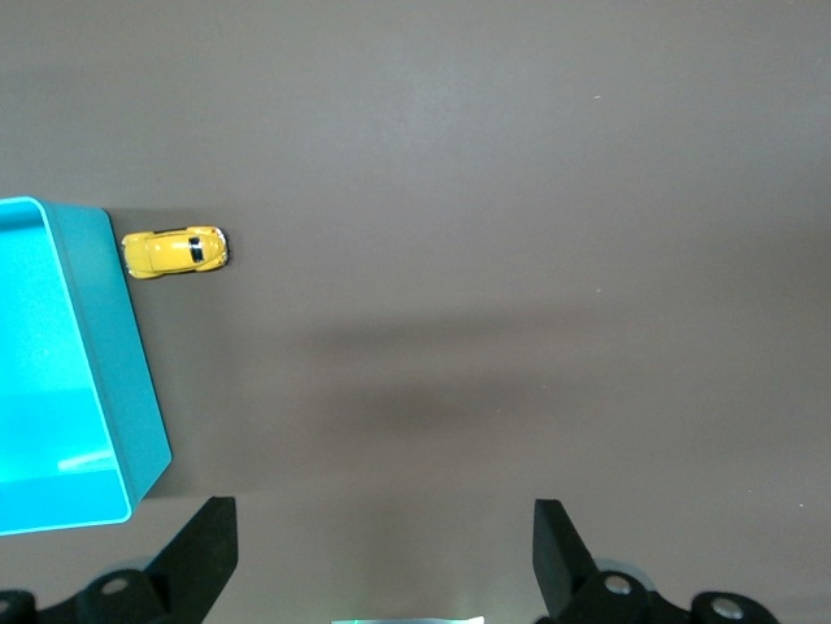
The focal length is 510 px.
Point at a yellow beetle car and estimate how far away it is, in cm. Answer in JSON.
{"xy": [153, 254], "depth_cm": 51.3}
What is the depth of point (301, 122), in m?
0.509
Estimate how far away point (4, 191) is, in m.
0.534
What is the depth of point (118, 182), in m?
0.529
